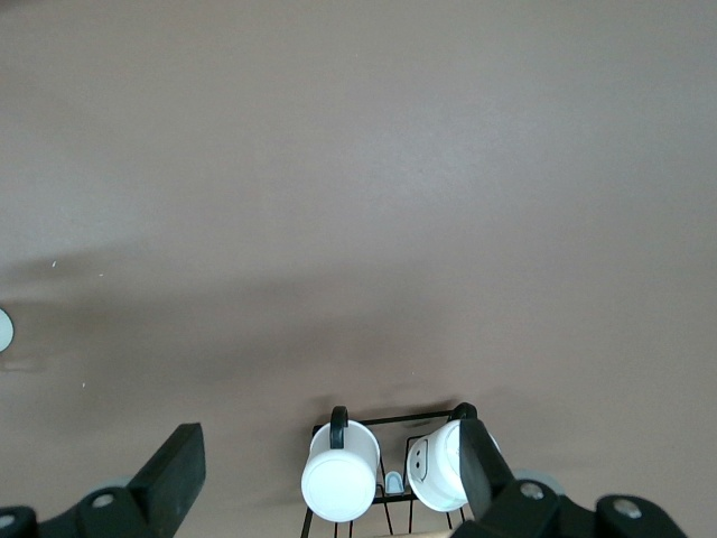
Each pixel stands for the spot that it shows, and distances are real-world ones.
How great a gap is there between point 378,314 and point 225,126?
0.333 metres

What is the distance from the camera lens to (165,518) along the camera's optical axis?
0.392ft

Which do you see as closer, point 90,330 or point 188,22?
point 188,22

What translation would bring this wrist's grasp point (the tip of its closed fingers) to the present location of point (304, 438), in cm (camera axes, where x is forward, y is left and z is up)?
(48.6, 7.5, -19.3)

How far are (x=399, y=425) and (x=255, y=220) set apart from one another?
0.364 metres

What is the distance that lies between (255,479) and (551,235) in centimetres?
56.4

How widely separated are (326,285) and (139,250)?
0.891 feet

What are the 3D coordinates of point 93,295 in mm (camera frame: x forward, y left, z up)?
(628, 391, -36)

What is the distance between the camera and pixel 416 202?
593 millimetres

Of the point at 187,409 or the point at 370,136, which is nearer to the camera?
the point at 370,136

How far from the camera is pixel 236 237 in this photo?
60.7 centimetres

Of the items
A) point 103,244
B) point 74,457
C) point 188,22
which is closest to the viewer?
point 188,22

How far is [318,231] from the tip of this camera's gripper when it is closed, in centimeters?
45.6

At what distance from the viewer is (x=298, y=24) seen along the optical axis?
1.846ft

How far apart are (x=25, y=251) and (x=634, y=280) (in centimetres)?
86.9

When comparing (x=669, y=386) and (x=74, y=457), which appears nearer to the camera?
(x=669, y=386)

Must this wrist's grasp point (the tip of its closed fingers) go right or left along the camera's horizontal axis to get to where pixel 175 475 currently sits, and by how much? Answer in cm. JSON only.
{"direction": "left", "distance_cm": 4.4}

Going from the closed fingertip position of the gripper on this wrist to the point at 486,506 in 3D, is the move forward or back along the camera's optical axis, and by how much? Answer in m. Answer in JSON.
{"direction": "back", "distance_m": 0.049}

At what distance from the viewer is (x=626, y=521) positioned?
0.091 m

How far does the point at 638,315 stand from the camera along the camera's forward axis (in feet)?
1.981

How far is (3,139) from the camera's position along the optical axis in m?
0.594

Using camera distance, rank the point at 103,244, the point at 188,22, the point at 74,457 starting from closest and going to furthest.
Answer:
the point at 188,22 → the point at 103,244 → the point at 74,457

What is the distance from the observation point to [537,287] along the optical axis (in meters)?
0.603

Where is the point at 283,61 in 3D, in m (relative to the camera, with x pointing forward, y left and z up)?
(0.570, 0.102, 0.277)

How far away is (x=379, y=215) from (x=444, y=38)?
0.244m

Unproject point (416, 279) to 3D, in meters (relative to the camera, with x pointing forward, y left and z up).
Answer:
(0.609, -0.077, -0.012)

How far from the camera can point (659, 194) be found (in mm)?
579
